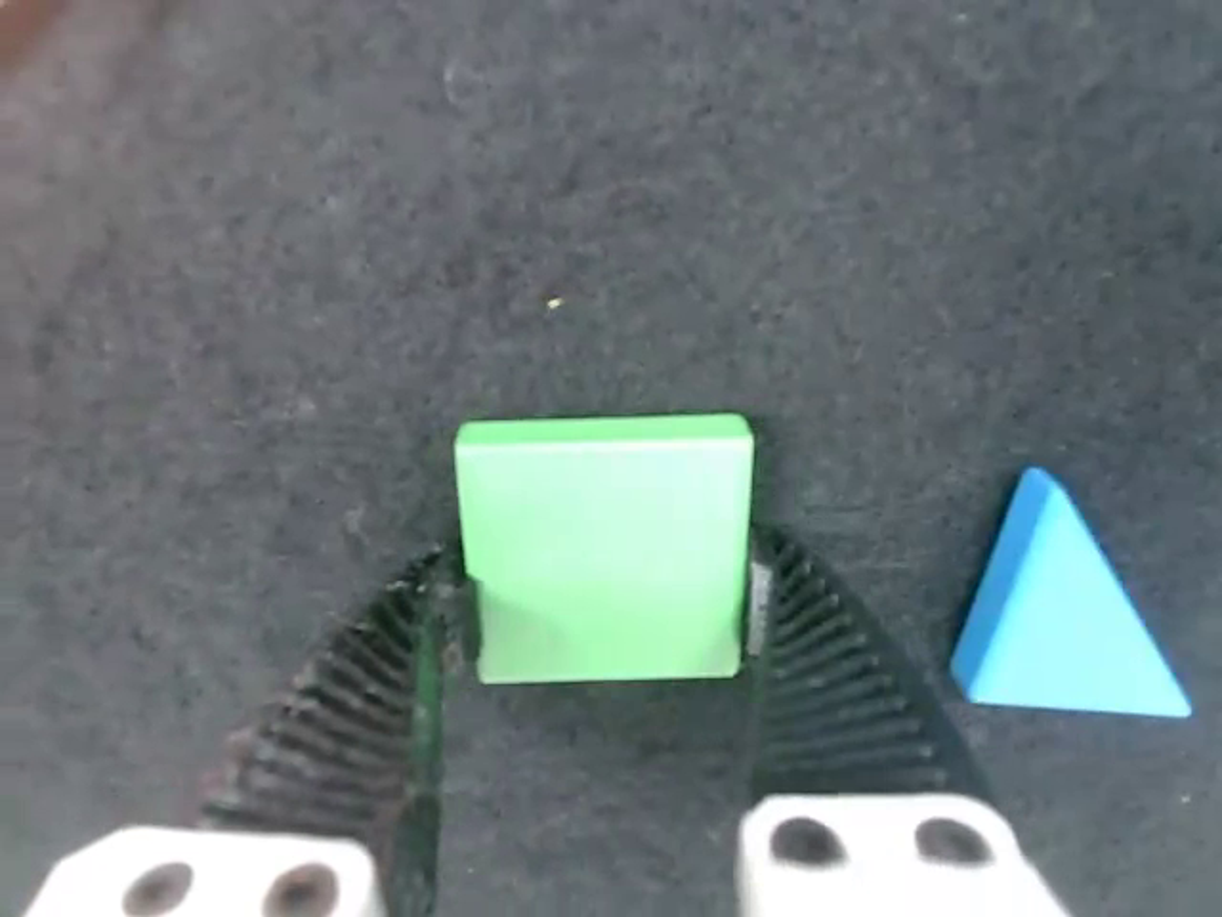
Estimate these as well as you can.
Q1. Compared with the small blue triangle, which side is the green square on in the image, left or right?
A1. left

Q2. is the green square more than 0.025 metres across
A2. yes

